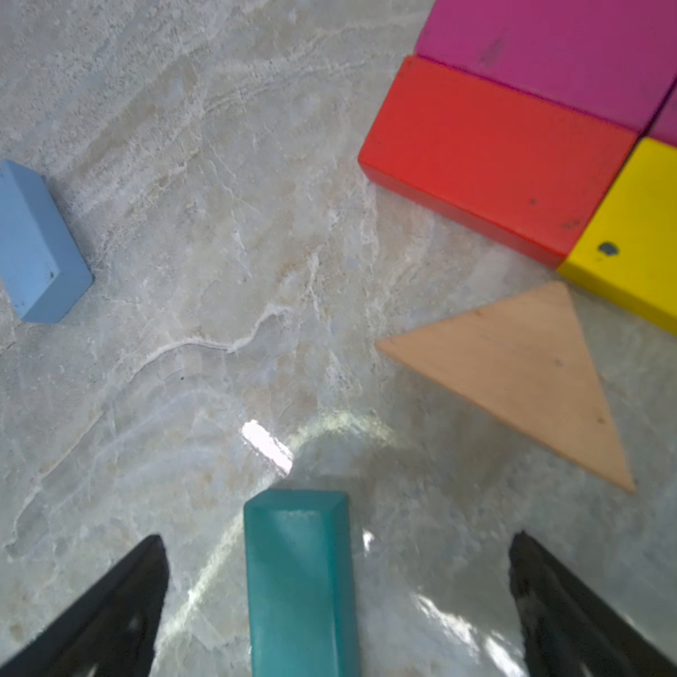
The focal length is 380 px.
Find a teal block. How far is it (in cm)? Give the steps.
Position in the image: (298, 551)
Edges: (248, 587), (353, 580)
Size in pixels = sqrt((353 - 248)^2 + (587 - 580)^2) = 105 px
True size: about 3.1 cm
Depth = focal length * true size / size in pixels = 380 * 3.1 / 105 = 11.2 cm
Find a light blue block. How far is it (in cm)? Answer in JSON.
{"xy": [46, 276], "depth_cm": 14.7}
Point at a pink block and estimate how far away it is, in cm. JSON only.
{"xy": [599, 55], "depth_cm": 8.9}
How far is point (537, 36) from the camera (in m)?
0.094
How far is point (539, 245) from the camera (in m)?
0.092
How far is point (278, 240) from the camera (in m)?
0.132
